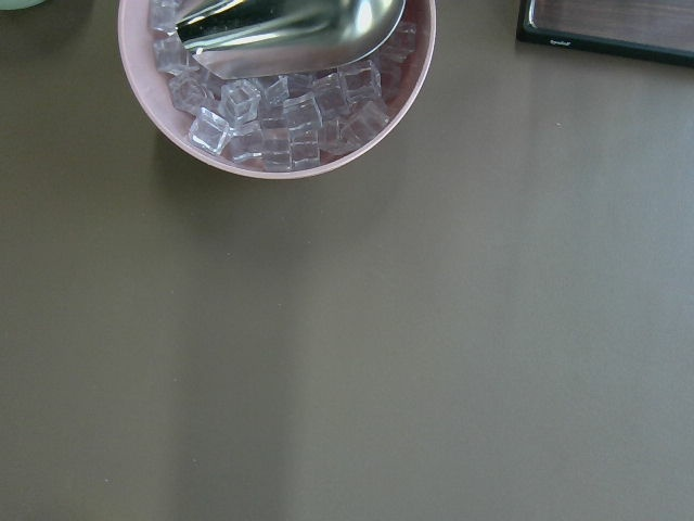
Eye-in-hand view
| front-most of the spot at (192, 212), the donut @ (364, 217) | not in this picture |
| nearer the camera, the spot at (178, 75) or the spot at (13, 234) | the spot at (178, 75) |
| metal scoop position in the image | (293, 28) |
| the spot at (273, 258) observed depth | 39.8 centimeters |
